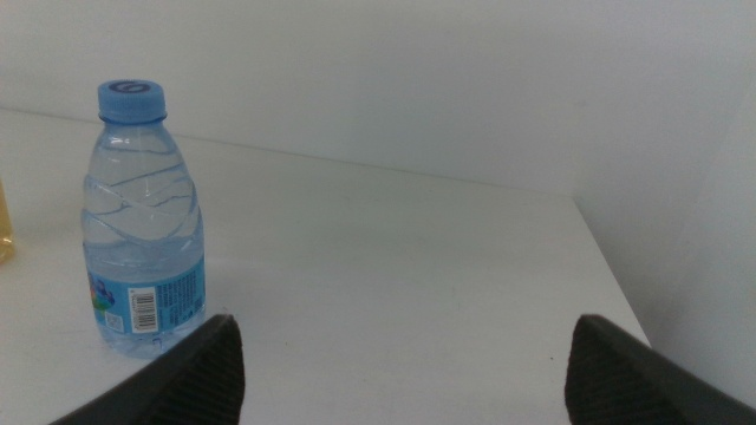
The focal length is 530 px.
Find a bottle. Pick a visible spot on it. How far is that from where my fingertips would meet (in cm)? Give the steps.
Where the fingertips would meet: at (403, 359), depth: about 11.9 cm
Bottle: at (139, 211), depth: about 28.9 cm
Forward = object depth - fingertip depth = 28.9 - 11.9 = 17.0 cm
Right of the fingertips: about -13.1 cm
Down from the fingertips: about -3.4 cm
Straight-line distance = sqrt(forward^2 + right^2 + down^2) = sqrt(17.0^2 + (-13.1)^2 + (-3.4)^2) = 21.7 cm
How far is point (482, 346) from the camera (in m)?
0.392
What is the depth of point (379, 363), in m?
0.361
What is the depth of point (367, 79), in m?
0.600
